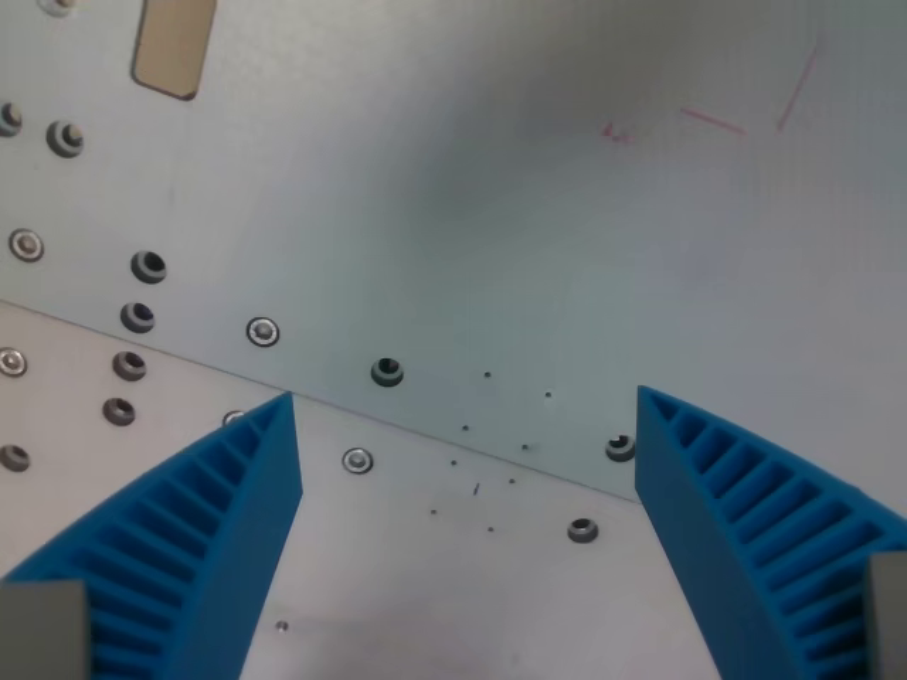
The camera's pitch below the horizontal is 67°.
